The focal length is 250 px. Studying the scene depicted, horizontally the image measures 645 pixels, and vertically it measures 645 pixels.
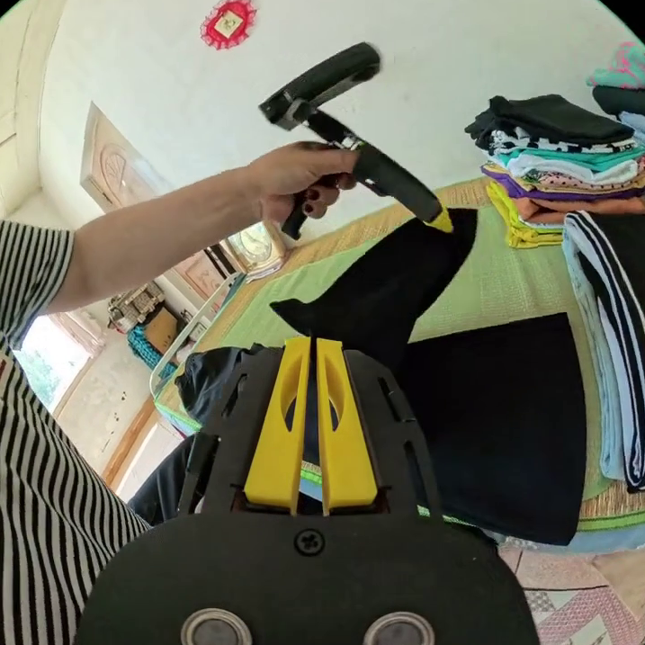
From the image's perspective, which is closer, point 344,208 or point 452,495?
point 452,495

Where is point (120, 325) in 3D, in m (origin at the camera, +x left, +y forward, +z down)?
(2.017, 2.048, -0.017)

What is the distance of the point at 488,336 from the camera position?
34.0 centimetres

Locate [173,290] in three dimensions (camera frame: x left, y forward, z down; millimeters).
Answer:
(1378, 2104, -323)

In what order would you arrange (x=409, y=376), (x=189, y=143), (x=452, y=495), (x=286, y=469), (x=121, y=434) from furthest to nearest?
(x=121, y=434) → (x=189, y=143) → (x=409, y=376) → (x=452, y=495) → (x=286, y=469)

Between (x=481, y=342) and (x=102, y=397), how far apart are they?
3.332m

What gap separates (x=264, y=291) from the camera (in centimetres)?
111.0

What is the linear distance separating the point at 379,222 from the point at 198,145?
973 millimetres

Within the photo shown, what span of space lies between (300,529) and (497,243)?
2.118 feet

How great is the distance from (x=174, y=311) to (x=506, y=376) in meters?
2.769

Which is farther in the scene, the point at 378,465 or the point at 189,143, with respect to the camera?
the point at 189,143

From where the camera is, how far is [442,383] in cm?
33.6

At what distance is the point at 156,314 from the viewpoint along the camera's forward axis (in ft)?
7.182

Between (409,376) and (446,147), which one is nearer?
(409,376)

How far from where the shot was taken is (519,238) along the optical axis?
0.439 m

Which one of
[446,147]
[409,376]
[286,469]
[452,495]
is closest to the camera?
[286,469]

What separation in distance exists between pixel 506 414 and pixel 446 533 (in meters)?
0.292

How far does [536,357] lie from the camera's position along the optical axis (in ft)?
0.887

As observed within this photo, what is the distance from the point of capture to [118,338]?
235.4 cm

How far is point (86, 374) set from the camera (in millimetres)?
2016

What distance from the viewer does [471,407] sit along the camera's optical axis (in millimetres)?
283

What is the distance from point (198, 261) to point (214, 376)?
140.7 cm

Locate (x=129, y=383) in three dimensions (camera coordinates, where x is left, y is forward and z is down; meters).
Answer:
(2.250, 2.368, 0.667)
